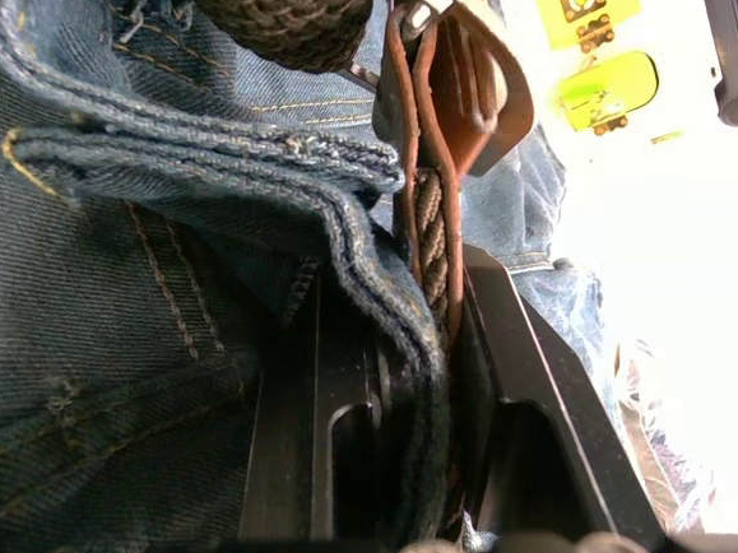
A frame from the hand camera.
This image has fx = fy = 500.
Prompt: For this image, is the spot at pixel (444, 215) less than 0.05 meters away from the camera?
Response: no

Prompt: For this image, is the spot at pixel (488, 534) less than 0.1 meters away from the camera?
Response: yes

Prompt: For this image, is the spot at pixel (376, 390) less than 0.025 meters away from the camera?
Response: no

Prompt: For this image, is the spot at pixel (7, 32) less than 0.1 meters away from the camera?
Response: yes

